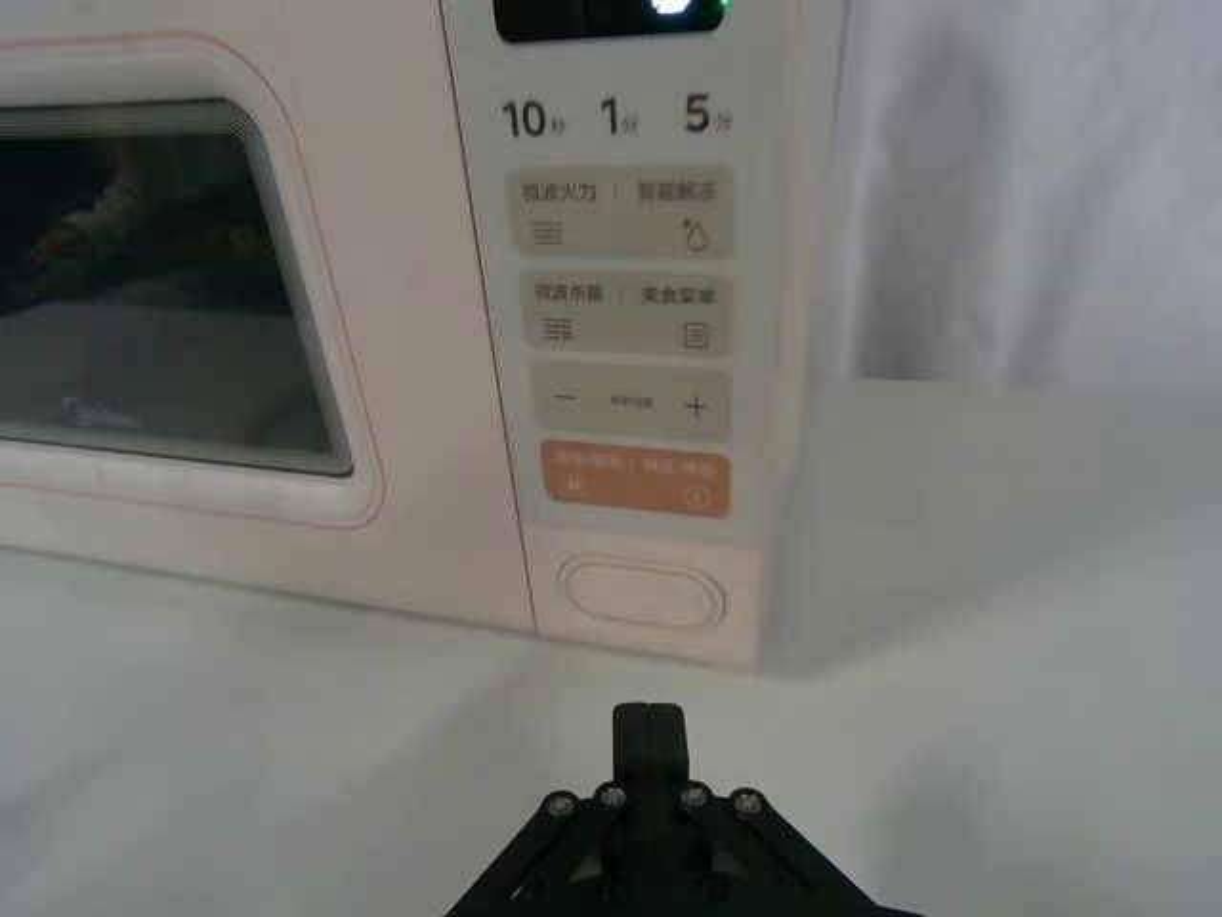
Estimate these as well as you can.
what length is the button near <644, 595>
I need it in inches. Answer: Approximately 2.3 in.
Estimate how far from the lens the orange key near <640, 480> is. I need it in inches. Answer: The depth is 9.1 in.
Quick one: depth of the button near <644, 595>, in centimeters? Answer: Estimated at 25.5 cm.
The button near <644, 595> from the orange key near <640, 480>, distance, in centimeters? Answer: 4.7 cm or so.
